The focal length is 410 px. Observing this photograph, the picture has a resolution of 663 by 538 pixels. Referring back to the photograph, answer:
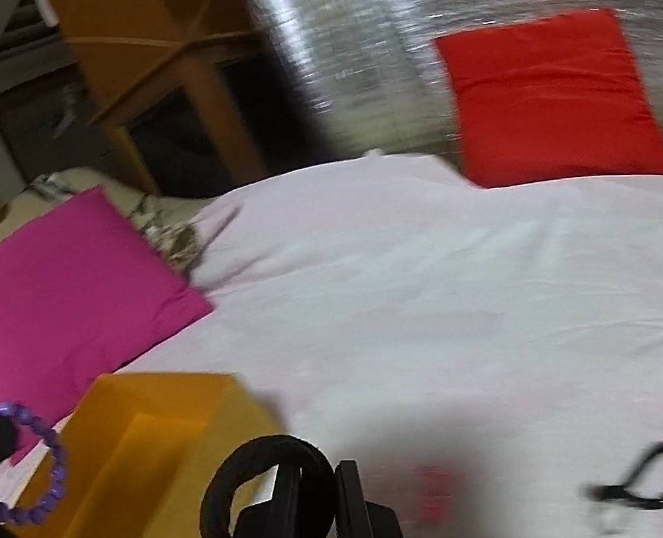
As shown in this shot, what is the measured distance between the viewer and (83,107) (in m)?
3.686

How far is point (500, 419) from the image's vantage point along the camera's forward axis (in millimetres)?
220

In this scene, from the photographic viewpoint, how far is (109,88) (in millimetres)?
927

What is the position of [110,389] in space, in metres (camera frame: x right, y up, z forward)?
(-0.216, -0.109, 0.341)

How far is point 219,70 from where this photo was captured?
865 mm

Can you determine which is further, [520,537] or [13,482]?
[13,482]

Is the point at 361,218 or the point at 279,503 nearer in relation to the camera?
the point at 279,503

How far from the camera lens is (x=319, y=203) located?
62.2 centimetres

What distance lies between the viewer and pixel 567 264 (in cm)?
33.1

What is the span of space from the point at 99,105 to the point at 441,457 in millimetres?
1201

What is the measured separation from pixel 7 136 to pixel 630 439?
16.986ft

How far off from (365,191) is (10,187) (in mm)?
4533

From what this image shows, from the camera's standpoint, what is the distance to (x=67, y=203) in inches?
24.68

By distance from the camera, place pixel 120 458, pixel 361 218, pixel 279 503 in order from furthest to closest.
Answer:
pixel 361 218 > pixel 120 458 > pixel 279 503

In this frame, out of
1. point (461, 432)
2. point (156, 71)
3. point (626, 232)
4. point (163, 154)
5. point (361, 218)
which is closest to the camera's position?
point (461, 432)

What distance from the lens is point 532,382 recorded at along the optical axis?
0.233 meters

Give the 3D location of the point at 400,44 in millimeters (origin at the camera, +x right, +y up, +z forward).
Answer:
(160, 530, 834)

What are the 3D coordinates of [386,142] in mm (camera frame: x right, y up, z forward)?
(139, 327, 995)

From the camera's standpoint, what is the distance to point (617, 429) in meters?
0.176

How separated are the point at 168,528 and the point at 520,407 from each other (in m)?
0.218

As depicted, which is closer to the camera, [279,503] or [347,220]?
[279,503]

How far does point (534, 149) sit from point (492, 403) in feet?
1.797

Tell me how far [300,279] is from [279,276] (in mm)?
58
